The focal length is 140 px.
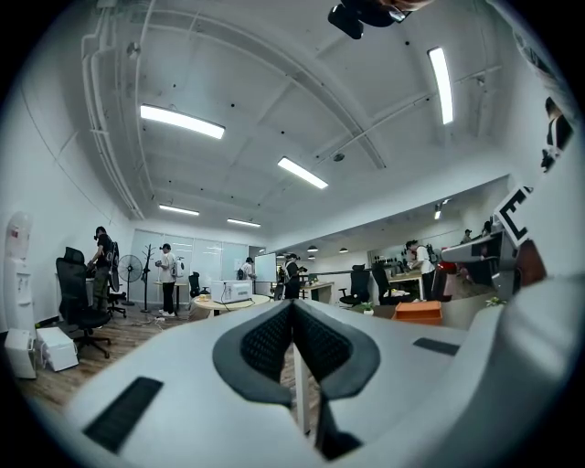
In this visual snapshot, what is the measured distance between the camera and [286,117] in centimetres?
204.8

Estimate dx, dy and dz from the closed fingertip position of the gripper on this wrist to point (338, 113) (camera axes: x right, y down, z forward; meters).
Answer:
(0.767, -2.031, 1.687)

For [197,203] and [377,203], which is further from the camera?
[197,203]

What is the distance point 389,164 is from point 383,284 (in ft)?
9.36

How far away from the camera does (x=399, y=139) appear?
2187 millimetres

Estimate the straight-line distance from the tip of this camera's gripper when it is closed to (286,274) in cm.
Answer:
308.3

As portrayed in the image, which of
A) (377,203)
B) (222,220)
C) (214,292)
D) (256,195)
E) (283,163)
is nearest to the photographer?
(214,292)

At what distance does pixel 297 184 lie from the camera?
4025 mm

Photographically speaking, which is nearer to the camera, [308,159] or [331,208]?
[308,159]

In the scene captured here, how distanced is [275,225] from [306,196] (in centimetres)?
221.5

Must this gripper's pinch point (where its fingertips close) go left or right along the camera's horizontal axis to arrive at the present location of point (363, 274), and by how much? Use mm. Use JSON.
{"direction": "right", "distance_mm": 1626}

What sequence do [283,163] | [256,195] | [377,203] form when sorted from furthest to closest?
[256,195] → [377,203] → [283,163]

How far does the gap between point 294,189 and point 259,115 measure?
250.6cm

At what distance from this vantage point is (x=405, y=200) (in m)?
2.55

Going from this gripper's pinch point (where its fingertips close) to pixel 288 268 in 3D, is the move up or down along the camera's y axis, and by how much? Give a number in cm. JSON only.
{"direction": "down", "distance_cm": 75.0}

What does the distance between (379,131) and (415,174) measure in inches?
50.54

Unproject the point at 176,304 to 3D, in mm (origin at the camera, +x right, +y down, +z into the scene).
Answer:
(-3272, 2045, 3006)

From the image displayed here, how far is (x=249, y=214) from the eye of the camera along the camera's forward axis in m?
5.79

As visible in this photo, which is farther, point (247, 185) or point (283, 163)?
point (247, 185)

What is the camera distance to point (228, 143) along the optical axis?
249.8cm

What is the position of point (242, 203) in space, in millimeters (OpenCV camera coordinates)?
(-1794, -1098, 4844)

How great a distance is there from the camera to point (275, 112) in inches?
76.72

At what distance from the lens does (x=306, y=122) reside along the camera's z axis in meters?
2.15

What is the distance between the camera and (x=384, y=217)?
2.90 meters

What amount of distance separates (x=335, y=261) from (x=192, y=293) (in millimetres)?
6415

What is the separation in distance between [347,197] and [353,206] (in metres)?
0.32

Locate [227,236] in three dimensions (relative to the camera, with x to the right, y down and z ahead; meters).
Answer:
(-2.603, 0.121, 5.280)
